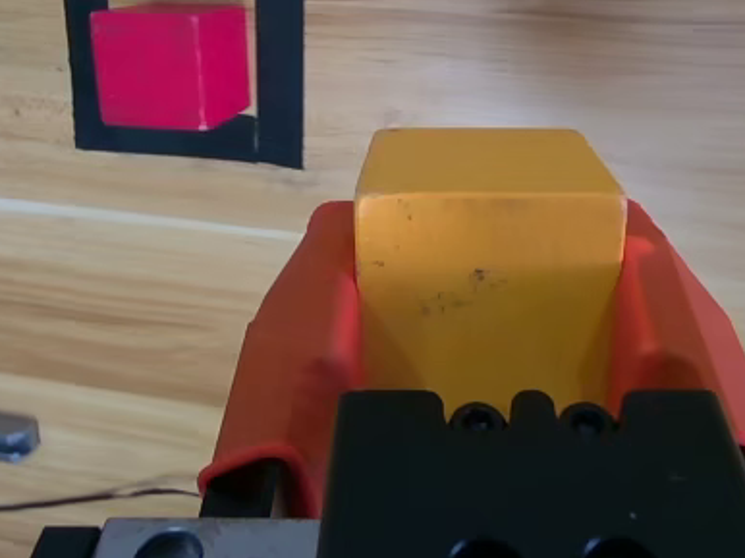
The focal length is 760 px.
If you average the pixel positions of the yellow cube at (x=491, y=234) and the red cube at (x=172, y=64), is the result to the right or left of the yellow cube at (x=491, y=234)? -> left
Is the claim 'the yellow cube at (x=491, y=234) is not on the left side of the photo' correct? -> yes
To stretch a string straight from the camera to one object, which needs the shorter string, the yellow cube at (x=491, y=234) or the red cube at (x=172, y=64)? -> the yellow cube
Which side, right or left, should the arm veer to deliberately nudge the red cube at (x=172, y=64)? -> left
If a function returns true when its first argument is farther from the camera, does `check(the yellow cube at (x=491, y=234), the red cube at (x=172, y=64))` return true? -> no
